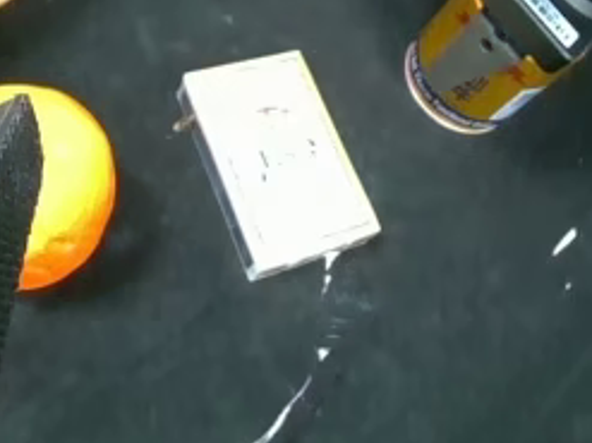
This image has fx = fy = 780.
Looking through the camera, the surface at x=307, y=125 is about 14.2 inches away.
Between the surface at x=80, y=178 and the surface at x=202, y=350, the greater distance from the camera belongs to the surface at x=202, y=350.
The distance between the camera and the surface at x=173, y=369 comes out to 12.5 inches.
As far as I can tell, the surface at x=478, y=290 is 15.0 inches from the camera.
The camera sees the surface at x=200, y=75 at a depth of 13.8 inches.
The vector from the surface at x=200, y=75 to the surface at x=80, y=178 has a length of 4.0 inches.
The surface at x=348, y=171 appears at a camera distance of 14.2 inches.
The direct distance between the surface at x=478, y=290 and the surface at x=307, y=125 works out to 4.5 inches.
